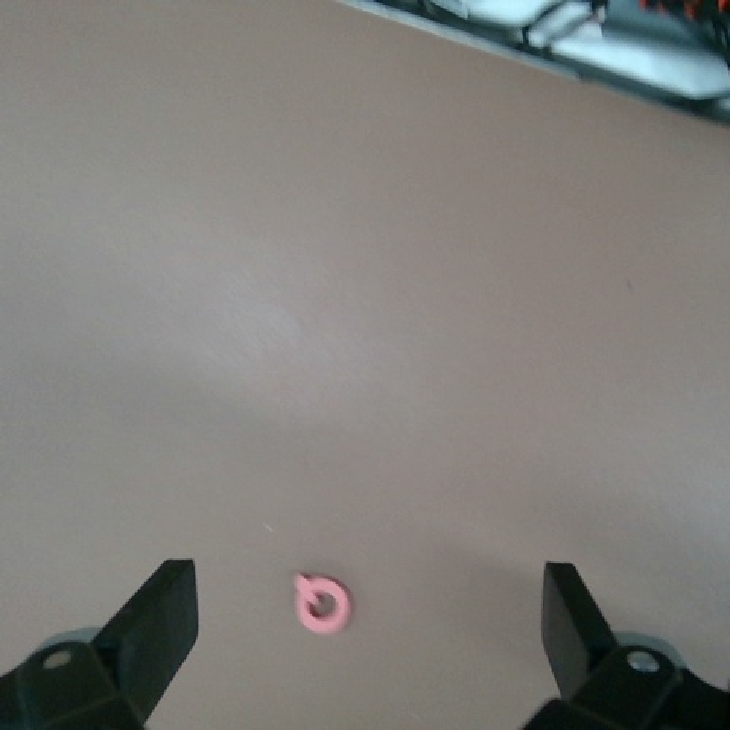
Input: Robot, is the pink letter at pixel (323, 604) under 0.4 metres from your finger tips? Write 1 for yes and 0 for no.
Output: 1
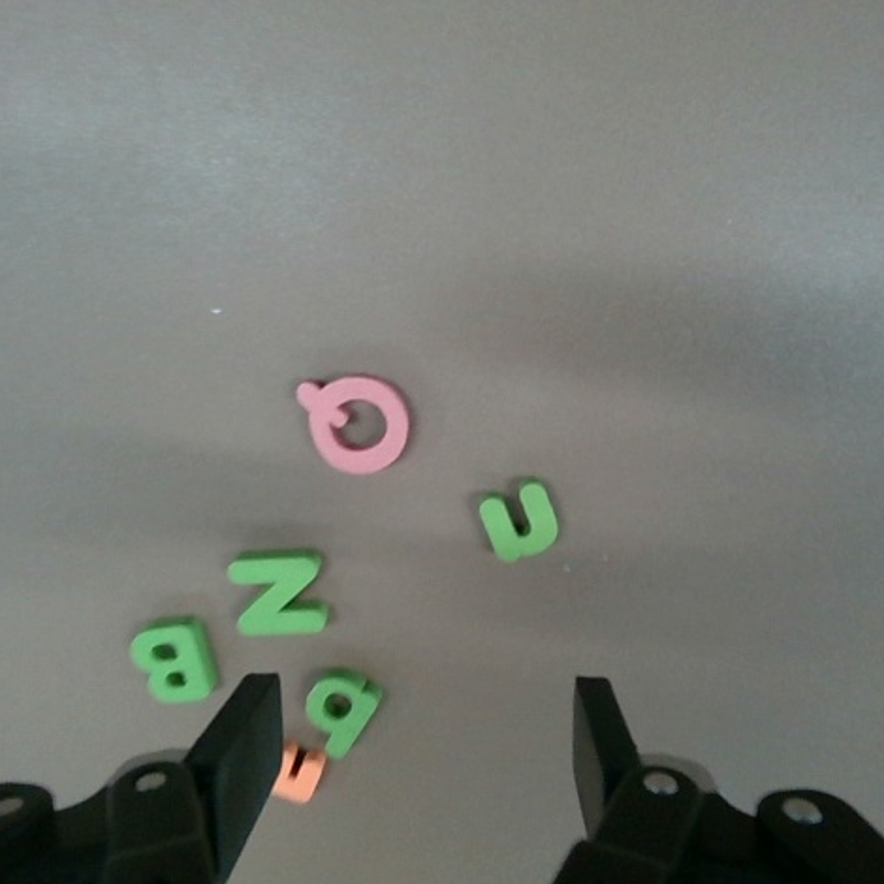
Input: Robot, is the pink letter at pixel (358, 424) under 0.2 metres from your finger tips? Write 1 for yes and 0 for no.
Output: 1
